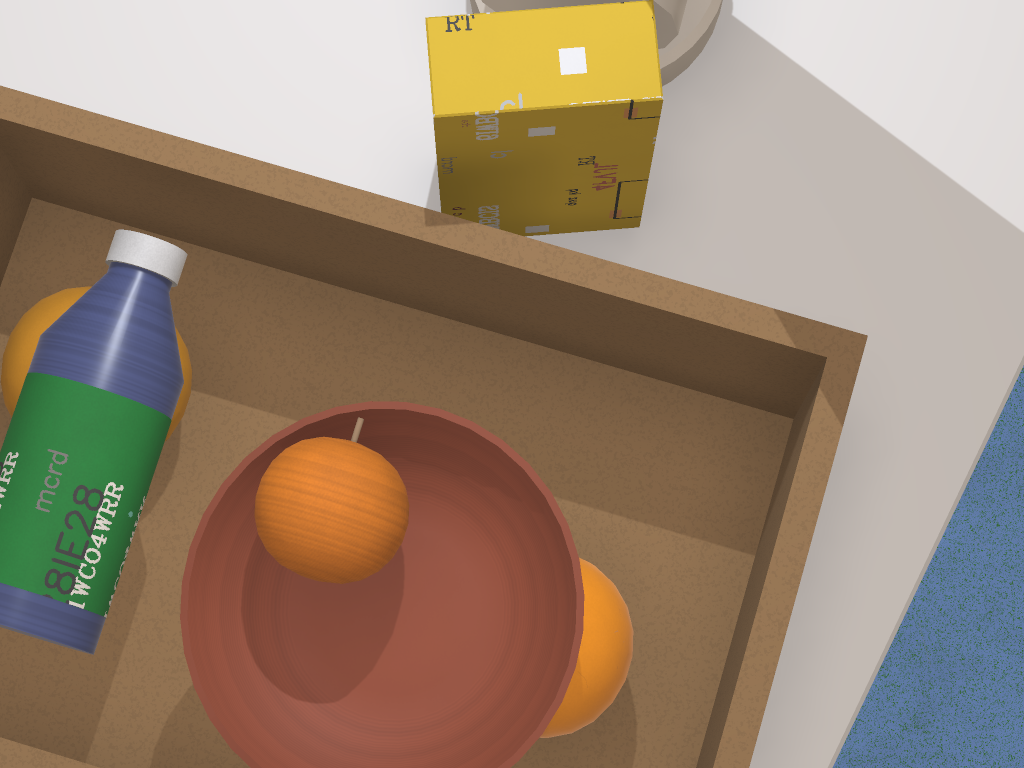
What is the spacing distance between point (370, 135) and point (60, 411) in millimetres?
236

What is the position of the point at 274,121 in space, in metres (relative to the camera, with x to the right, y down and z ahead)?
(-0.108, -0.119, 1.126)

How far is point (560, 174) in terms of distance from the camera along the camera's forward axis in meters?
1.03

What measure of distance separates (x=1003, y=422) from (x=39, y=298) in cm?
99.8

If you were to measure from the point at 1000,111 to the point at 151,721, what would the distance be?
1.529ft

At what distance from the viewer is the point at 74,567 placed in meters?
0.95

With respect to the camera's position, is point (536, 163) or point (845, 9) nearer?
point (536, 163)

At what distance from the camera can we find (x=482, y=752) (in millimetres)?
967

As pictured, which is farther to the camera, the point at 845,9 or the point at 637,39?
the point at 845,9

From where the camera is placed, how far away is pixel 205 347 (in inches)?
43.29

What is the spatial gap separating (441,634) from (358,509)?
77 millimetres

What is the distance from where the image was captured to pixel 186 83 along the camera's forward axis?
1.13 m

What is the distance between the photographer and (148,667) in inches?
42.05

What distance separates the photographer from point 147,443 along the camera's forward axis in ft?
3.18

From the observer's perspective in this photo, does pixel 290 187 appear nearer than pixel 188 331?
Yes

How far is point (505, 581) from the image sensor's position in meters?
0.99

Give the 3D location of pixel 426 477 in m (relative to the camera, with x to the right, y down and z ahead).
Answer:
(-0.034, 0.037, 0.995)
